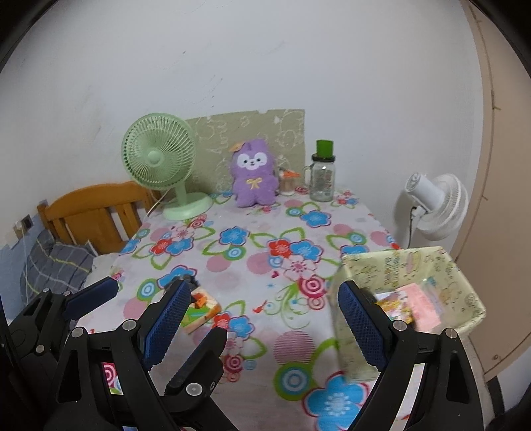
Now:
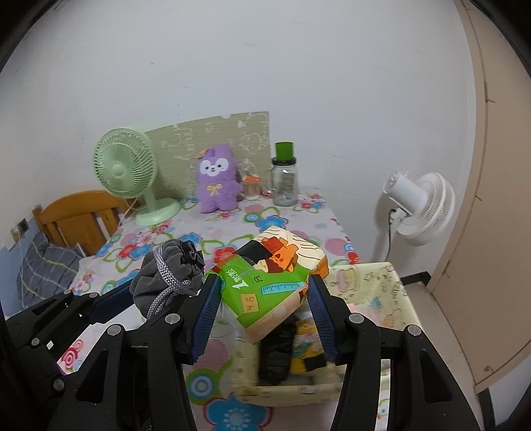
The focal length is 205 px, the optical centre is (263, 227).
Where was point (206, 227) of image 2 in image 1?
[249, 221]
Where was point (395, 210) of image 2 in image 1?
[416, 207]
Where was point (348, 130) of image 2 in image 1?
[375, 132]
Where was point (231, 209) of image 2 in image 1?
[270, 203]
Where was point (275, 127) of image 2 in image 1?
[310, 125]
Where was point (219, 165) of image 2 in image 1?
[258, 159]
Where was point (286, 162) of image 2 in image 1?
[327, 159]
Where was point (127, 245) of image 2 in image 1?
[160, 240]
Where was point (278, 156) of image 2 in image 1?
[319, 153]
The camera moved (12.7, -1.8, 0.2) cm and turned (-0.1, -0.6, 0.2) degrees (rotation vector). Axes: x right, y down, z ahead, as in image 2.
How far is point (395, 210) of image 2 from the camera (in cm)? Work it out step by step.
In image 1: (416, 207)
Lens distortion: too large to triangulate
Depth ~ 63.6 cm
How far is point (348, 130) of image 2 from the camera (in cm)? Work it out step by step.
In image 1: (375, 132)
Lens distortion: too large to triangulate
Depth ~ 63.0 cm
